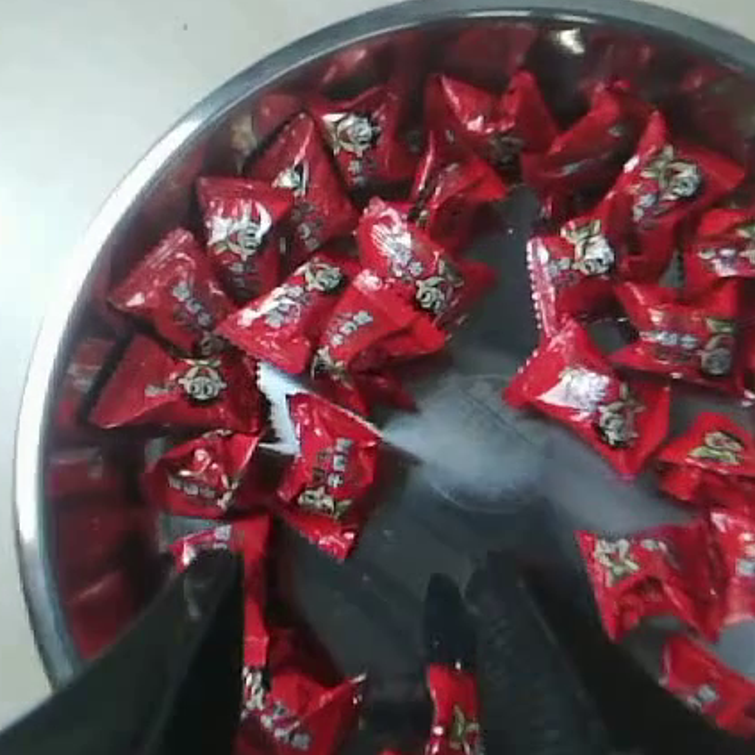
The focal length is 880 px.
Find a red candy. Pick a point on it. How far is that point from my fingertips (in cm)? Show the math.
Where the fingertips would meet: pixel (367, 611), depth: about 12.0 cm
Red candy: pixel (570, 381), depth: about 22.4 cm
Forward = object depth - fingertip depth = 22.4 - 12.0 = 10.4 cm
Right of the fingertips: about 5.1 cm
Down from the fingertips: about -3.1 cm
Total distance = sqrt(forward^2 + right^2 + down^2) = sqrt(10.4^2 + 5.1^2 + (-3.1)^2) = 12.0 cm
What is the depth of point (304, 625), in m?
0.235
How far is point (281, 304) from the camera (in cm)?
24.2
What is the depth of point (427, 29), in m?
0.234
